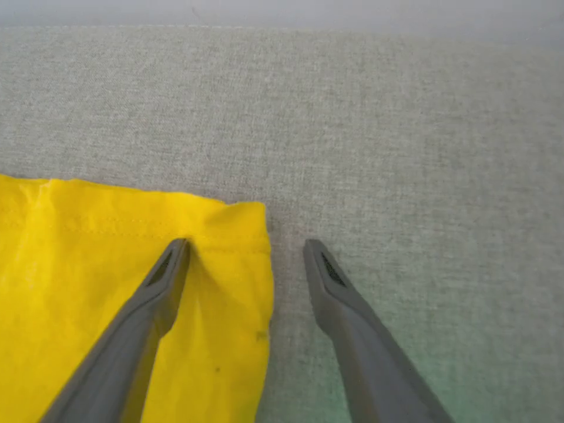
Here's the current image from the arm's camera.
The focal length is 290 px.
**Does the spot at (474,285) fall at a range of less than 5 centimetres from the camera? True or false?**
False.

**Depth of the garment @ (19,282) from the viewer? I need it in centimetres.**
About 9.5 centimetres.

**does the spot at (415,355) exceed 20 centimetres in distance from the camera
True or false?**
False.

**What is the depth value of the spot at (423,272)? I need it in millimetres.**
About 101 millimetres.

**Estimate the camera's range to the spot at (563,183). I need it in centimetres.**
About 11.3 centimetres.

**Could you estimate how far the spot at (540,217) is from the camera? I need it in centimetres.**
About 10.9 centimetres.

